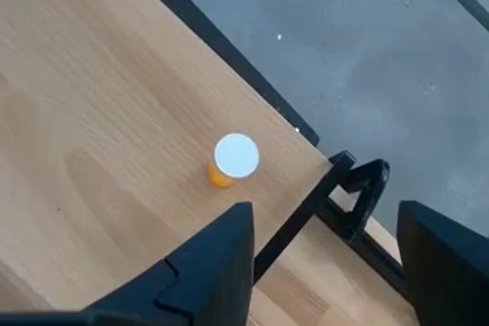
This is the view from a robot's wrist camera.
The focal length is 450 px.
gripper has to go right for the orange bottle? (Y/N)
=> N
Quick check: fingertips to the orange bottle, along the approach axis, how far?
=> Looks like 0.142 m.
